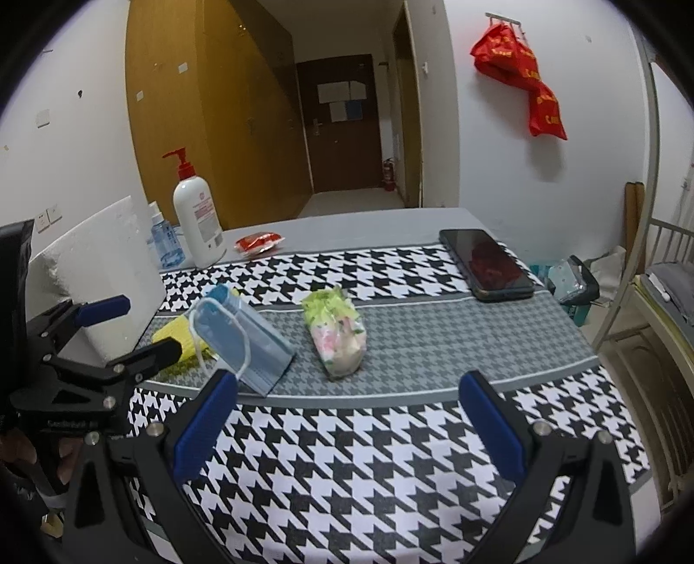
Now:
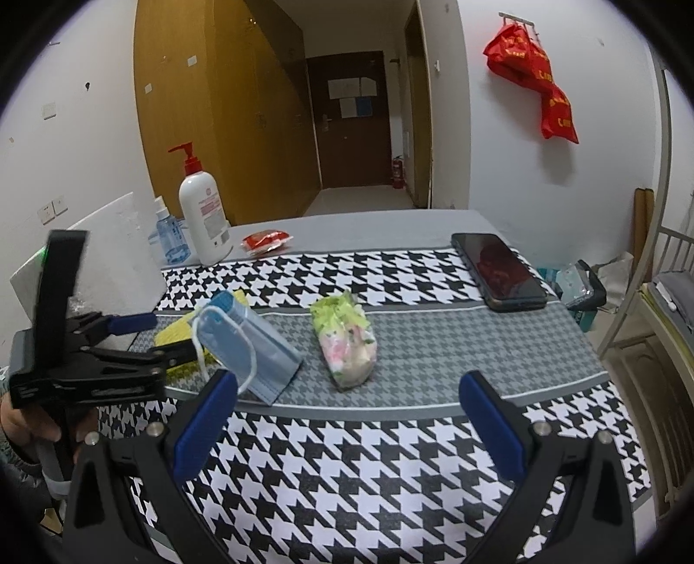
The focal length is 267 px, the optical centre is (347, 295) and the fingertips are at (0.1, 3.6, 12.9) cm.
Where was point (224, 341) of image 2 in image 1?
[220, 332]
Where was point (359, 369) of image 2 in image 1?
[350, 358]
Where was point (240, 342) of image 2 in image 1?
[235, 331]
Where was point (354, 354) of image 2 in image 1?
[344, 344]
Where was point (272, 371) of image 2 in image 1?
[266, 362]
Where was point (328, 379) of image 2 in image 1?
[320, 370]
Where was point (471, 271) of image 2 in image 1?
[458, 265]
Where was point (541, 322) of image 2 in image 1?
[529, 311]
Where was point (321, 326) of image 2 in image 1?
[312, 318]
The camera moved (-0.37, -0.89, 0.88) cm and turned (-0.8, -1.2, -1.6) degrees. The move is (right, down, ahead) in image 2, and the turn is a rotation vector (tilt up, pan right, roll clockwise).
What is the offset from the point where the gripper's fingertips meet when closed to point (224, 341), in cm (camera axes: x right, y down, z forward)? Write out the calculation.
In image 1: (220, 332)
Lens distortion: small
Corrected for the turn = (220, 332) rotated by (0.8, 1.2, 1.6) degrees = (226, 324)
Parallax in y = 324 - 341 = -17 px
Pixels from centre = 324 - 295 = 29 px
Depth = (focal length * move down - pixels from centre * move ahead) / parallax = (267 * (-0.89) - 29 * 0.88) / (-17) = (-237.63 - 25.52) / (-17) = -263.15 / (-17) = 15.5 cm
Right of the camera ≈ -7.8 cm
Down from the camera ≈ 2.9 cm
From the fingertips = (right, down, depth) - fingertips = (-7.8, 2.9, 15.5) - (0.1, 3.6, 12.9) = (-7.9, -0.7, 2.6) cm
If I closed now, would that point be between the fingertips? no
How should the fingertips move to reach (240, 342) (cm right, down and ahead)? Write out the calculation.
In image 1: (235, 331)
Lens distortion: small
Corrected for the turn = (235, 331) rotated by (0.8, 1.2, 1.6) degrees = (241, 324)
Parallax in y = 324 - 342 = -18 px
Pixels from centre = 324 - 295 = 29 px
Depth = (focal length * move down - pixels from centre * move ahead) / parallax = (267 * (-0.89) - 29 * 0.88) / (-18) = (-237.63 - 25.52) / (-18) = -263.15 / (-18) = 14.6 cm
Right of the camera ≈ -6.3 cm
Down from the camera ≈ 2.8 cm
From the fingertips = (right, down, depth) - fingertips = (-6.3, 2.8, 14.6) - (0.1, 3.6, 12.9) = (-6.4, -0.8, 1.7) cm
If I closed now, would that point be between the fingertips? no
